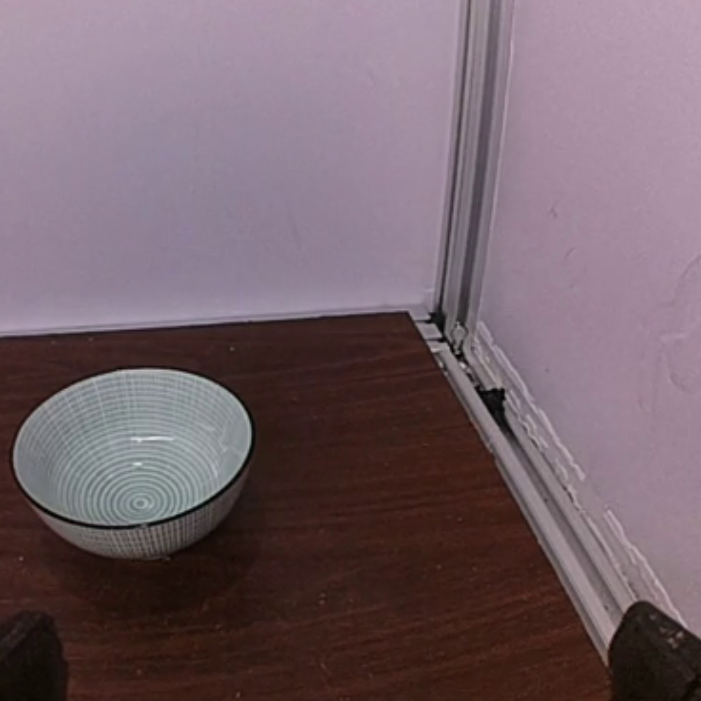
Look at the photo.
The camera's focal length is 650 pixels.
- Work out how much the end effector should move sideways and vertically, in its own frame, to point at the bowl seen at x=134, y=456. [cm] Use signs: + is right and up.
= -9.8, -10.6
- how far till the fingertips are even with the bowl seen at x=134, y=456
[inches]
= 7.6
